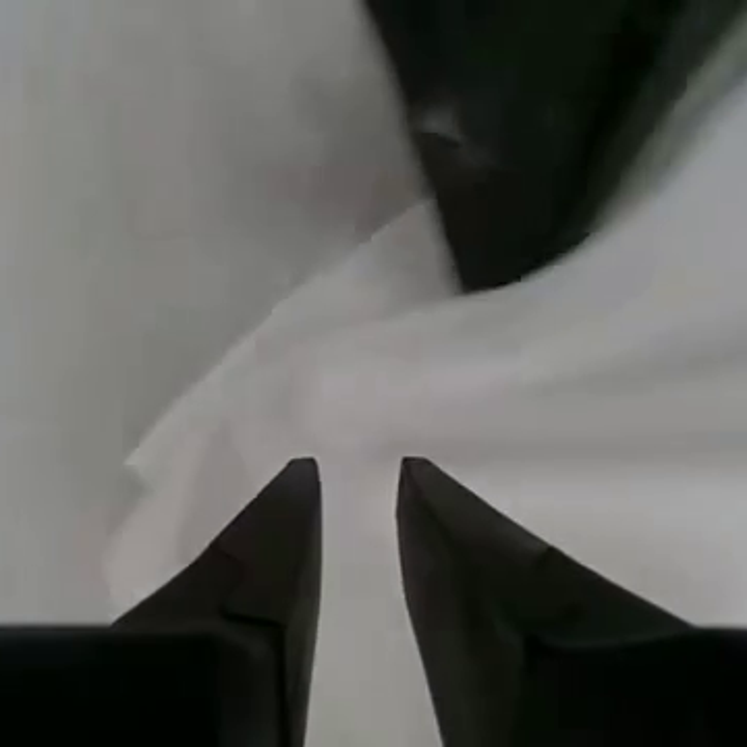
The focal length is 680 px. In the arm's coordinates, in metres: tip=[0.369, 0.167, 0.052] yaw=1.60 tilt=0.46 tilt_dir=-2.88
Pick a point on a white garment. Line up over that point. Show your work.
White garment: pixel (683, 397)
Spot straight below the gripper: (363, 477)
Gap right in the image ≈ 0.068 m
Gap up in the image ≈ 0.018 m
Image right, in the arm's axes = (cos(yaw), sin(yaw)) = (cos(1.60), sin(1.60)) = (-0.029, 1.000)
Image up, in the arm's axes = (-sin(yaw), cos(yaw)) = (-1.000, -0.029)
Move = gap right × image right + gap up × image up = 0.068 × (-0.029, 1.000) + 0.018 × (-1.000, -0.029) = (-0.020, 0.067) m
New position = tip + move = (0.369, 0.167) + (-0.020, 0.067) = (0.349, 0.234) m
Length of the move = √((-0.020)² + 0.067²) = 0.070 m
Lined up before moving (within 0.02 m)? 0.070 ≥ 0.02, so no
